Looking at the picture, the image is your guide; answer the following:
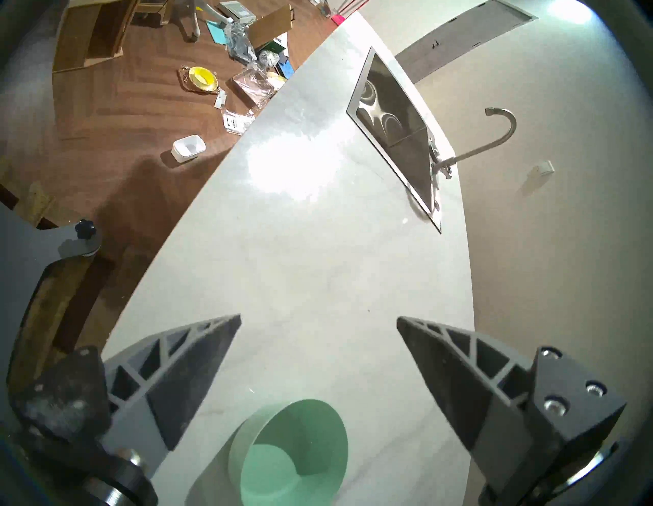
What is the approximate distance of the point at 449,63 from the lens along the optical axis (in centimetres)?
214.8

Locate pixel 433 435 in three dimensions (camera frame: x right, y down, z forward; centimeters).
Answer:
(21.8, 36.4, 43.1)

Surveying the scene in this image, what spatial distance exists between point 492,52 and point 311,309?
9.090ft

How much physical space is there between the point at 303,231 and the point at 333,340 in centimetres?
14.4

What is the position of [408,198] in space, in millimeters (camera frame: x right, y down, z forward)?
(215, -130, 608)

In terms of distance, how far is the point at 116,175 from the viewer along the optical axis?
87.6 centimetres

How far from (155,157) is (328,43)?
90.0 cm

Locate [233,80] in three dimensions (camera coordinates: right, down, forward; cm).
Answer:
(-55.5, -105.8, 141.6)

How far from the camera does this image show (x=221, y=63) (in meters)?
1.419

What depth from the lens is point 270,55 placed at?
162.3 cm

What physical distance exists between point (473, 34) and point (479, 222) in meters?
2.517

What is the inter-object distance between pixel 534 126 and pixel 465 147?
42.6 centimetres

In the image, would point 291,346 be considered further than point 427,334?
Yes

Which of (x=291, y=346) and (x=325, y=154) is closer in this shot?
(x=291, y=346)

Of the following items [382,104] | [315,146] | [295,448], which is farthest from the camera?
[382,104]

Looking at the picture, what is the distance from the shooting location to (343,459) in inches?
8.57

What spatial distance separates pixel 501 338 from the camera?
2.890 ft

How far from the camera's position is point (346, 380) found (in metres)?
0.309

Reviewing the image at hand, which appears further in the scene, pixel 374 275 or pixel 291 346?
pixel 374 275

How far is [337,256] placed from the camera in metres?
0.357

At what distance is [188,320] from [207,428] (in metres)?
0.092

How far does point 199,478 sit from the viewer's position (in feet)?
0.540

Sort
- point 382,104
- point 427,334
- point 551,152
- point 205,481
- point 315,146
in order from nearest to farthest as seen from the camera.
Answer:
point 427,334
point 205,481
point 315,146
point 382,104
point 551,152
